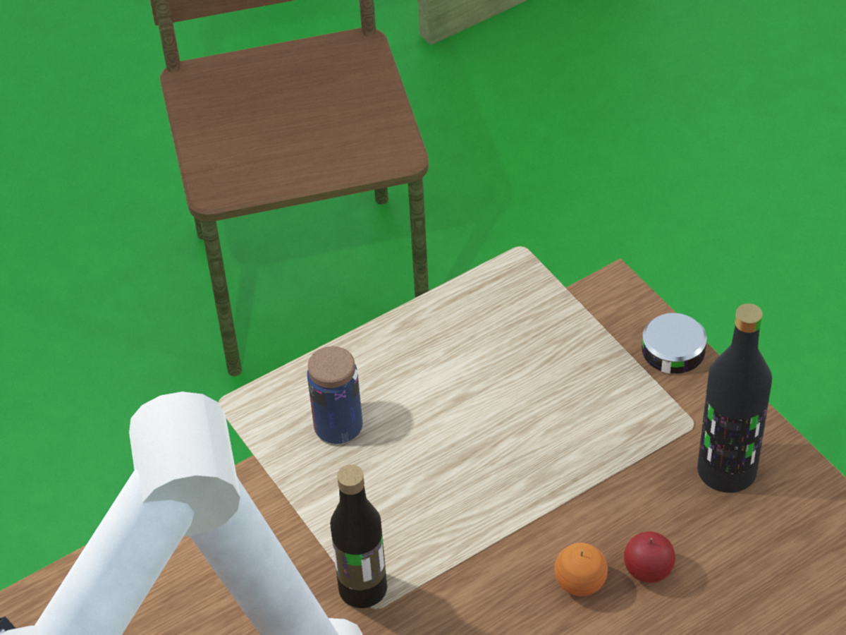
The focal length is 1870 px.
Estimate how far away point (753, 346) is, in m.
2.19
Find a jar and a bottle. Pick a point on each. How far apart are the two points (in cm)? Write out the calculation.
Jar: pixel (334, 395), depth ≈ 235.5 cm
Bottle: pixel (735, 408), depth ≈ 223.9 cm
Offset across the image ≈ 48.6 cm
Depth offset = 235.5 − 223.9 = 11.6 cm
Distance = √(offset across the image² + depth offset²) = √(48.6² + 11.6²) = 50.0 cm
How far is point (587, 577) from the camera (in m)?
2.23
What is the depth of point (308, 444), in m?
2.44
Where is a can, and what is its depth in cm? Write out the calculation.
Location: (674, 343)
Opposite edges: (642, 341), (705, 345)
Size in pixels = √((705 − 642)² + (345 − 341)²) = 63 px
True size ≈ 8.3 cm
Depth = focal length × true size ÷ size in pixels = 1870 × 8.3 ÷ 63 = 246.4 cm
